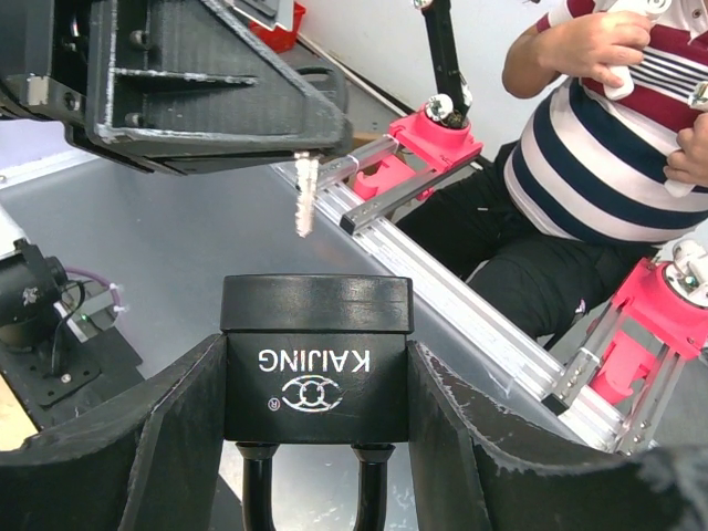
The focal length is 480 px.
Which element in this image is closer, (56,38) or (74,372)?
(56,38)

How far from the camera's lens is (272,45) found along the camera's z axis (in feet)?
8.926

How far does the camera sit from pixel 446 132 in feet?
3.061

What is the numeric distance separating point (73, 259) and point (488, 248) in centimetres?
80.1

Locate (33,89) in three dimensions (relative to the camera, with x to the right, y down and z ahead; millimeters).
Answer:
(-102, -56, 148)

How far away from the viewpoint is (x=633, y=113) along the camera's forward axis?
2.465 feet

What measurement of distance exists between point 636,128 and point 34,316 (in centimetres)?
86.3

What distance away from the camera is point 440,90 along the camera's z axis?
94.9 centimetres

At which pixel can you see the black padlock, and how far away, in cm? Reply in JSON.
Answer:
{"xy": [315, 358], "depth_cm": 12.9}

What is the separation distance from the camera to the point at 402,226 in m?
1.118

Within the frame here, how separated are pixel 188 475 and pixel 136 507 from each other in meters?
0.026

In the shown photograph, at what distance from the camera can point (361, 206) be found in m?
0.817

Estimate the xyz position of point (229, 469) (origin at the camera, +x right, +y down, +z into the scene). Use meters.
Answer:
(-0.137, 0.224, 0.514)

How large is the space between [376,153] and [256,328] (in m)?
0.851

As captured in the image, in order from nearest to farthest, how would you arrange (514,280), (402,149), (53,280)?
(53,280)
(514,280)
(402,149)

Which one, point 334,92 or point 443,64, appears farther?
point 443,64

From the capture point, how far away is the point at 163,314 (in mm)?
616

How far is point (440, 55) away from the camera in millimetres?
915
